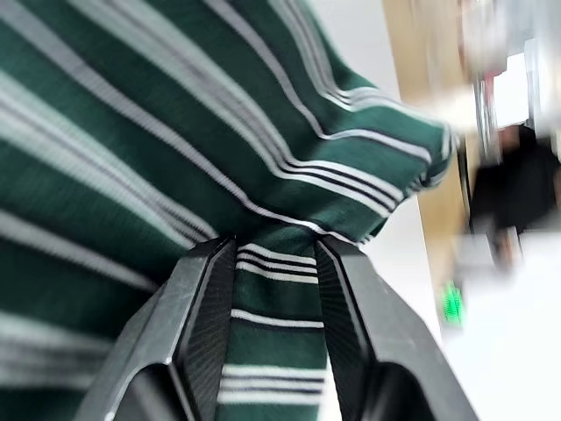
What depth does the camera see the striped cloth near (271,289) at? Answer in a sentence. -> The z-distance from the camera to the striped cloth near (271,289) is 9.9cm.
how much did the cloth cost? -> can't tell from the photo
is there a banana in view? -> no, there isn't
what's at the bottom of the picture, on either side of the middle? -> those are the two dark fingers of a gripper.
I'm trying to figure out if the spot at pixel (72,257) or the spot at pixel (276,372) is closer to the camera. Which? Answer in a sentence. -> When the spot at pixel (72,257) and the spot at pixel (276,372) are compared by distance to the camera, the closer is the spot at pixel (72,257).
How far back from the lens is the spot at pixel (335,202)? Answer in a sentence. -> The scene depth at the spot at pixel (335,202) is 10.4cm.
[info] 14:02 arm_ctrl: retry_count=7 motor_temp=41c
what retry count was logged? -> it was 7
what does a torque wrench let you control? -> it lets you control how tightly a bolt or nut is turned.
